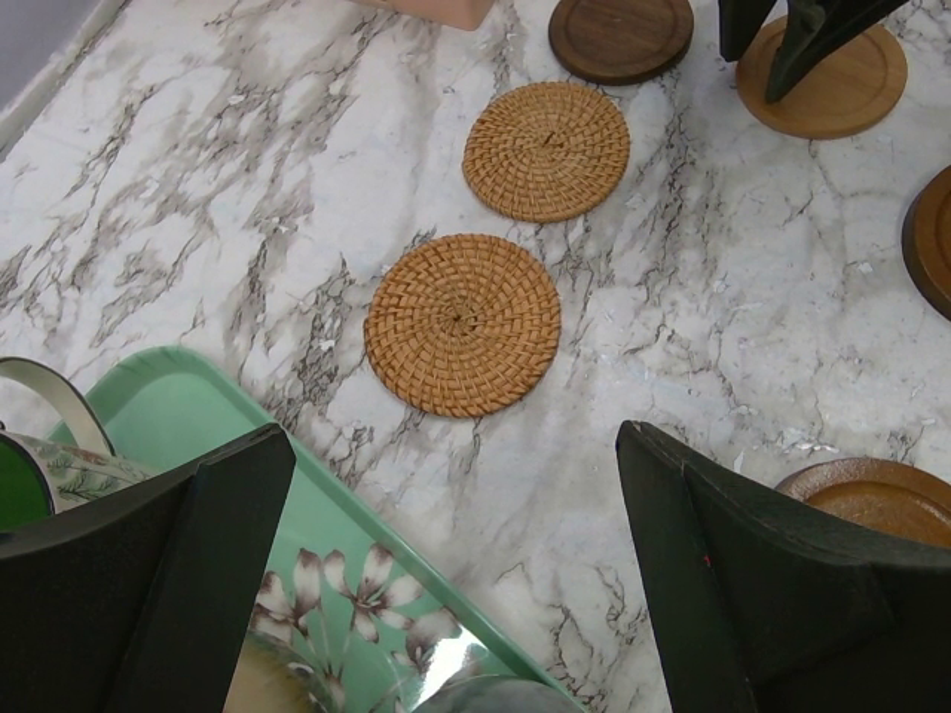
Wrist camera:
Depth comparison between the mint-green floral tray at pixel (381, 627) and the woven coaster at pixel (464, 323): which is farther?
woven coaster
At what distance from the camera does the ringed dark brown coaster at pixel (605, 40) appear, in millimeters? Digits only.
363
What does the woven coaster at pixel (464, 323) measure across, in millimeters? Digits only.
106
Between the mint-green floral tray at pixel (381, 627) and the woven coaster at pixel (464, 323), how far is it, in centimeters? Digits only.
15.7
